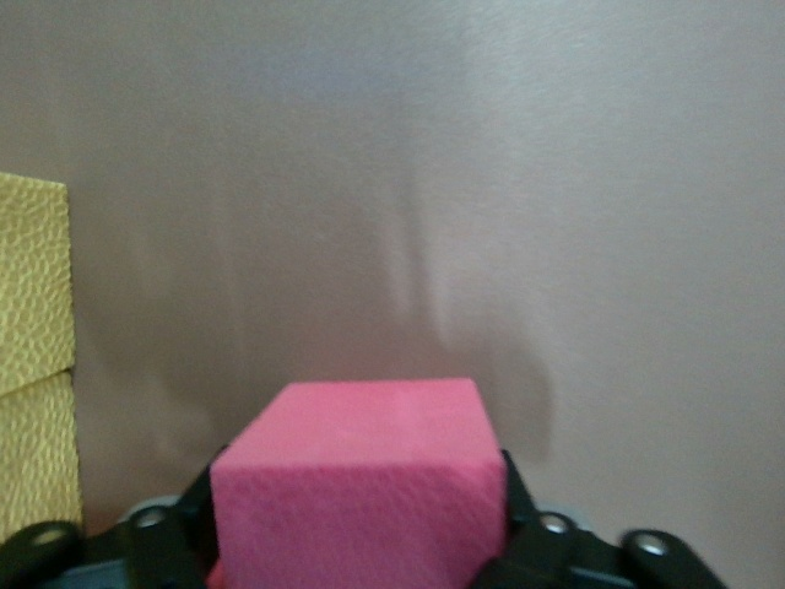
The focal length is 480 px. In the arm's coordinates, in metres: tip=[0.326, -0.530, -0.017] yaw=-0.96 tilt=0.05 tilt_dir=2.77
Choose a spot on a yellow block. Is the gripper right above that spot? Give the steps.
Yellow block: pixel (39, 469)
Spot straight below the gripper: (366, 479)
Gap right in the image ≈ -0.097 m
Gap up in the image ≈ 0.015 m
Image right, in the arm's axes = (cos(yaw), sin(yaw)) = (cos(-0.96), sin(-0.96)) = (0.574, -0.819)
Image up, in the arm's axes = (-sin(yaw), cos(yaw)) = (0.819, 0.574)
Move = gap right × image right + gap up × image up = -0.097 × (0.574, -0.819) + 0.015 × (0.819, 0.574) = (-0.043, 0.088) m
Target = tip + move = (0.326, -0.530) + (-0.043, 0.088) = (0.283, -0.442) m
Length of the move = √((-0.043)² + 0.088²) = 0.098 m
Lined up (within 0.02 m)? 0.098 ≥ 0.02, so no
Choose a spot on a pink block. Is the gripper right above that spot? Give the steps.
Pink block: pixel (366, 485)
Spot straight below the gripper: (366, 479)
Gap right in the image ≈ 0.008 m
Gap up in the image ≈ 0.030 m
Image right, in the arm's axes = (cos(yaw), sin(yaw)) = (cos(-0.96), sin(-0.96)) = (0.574, -0.819)
Image up, in the arm's axes = (-sin(yaw), cos(yaw)) = (0.819, 0.574)
Move = gap right × image right + gap up × image up = 0.008 × (0.574, -0.819) + 0.030 × (0.819, 0.574) = (0.029, 0.011) m
Target = tip + move = (0.326, -0.530) + (0.029, 0.011) = (0.355, -0.519) m
Length of the move = √(0.029² + 0.011²) = 0.031 m
Lined up (within 0.02 m)? 0.031 ≥ 0.02, so no
